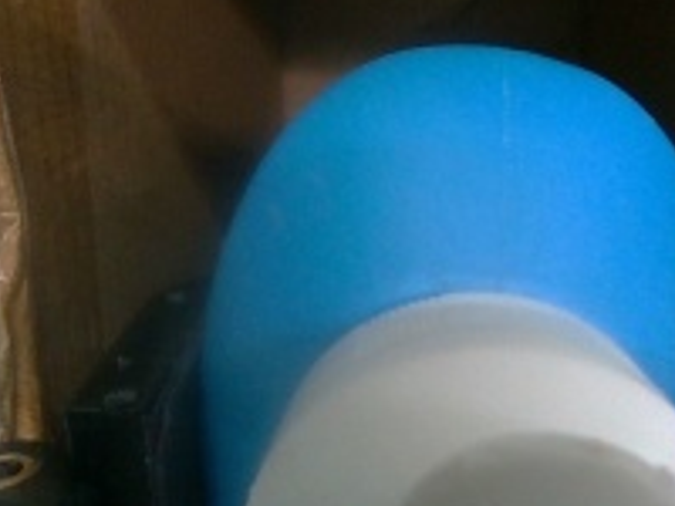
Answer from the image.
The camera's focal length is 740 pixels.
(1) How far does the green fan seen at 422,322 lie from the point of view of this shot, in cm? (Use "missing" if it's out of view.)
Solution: missing
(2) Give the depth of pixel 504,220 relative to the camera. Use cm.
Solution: Around 7.4 cm.
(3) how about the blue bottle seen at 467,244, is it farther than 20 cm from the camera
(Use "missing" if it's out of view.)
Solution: no
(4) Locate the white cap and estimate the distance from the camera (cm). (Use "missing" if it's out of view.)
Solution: 501,497, 5.4 cm
